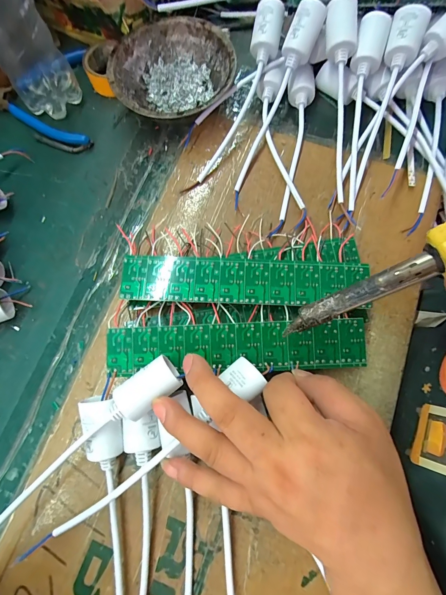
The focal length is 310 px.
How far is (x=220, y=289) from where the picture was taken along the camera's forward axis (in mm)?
255

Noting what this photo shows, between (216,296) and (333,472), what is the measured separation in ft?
0.472

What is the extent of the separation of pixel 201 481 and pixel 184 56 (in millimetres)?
418

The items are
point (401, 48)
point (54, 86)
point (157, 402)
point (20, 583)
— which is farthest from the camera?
point (54, 86)

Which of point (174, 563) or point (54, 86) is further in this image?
point (54, 86)

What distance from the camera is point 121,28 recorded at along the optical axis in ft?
1.086

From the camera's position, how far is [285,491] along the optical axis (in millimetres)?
173

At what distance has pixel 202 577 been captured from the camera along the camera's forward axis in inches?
8.99

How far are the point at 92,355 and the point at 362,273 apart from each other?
240mm

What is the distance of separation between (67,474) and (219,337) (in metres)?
0.163

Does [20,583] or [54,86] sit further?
[54,86]

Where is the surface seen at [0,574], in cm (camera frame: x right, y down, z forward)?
(-16.6, 20.7, 23.4)

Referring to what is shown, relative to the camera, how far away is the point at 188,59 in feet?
1.147

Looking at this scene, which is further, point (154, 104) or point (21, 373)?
point (154, 104)

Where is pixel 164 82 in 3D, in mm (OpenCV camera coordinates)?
(-63, -233, 340)

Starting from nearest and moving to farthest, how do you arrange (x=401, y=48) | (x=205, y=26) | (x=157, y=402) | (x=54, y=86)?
(x=157, y=402) → (x=401, y=48) → (x=205, y=26) → (x=54, y=86)

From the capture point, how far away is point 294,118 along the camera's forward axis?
33.7 centimetres

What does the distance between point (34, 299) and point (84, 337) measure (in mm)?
63

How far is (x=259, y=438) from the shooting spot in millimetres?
179

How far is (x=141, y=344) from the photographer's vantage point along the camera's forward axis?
24.8cm

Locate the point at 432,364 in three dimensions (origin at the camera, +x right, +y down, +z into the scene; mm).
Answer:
(162, 52, 242)

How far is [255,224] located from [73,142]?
21.2 cm

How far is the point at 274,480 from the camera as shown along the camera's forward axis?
0.176 m
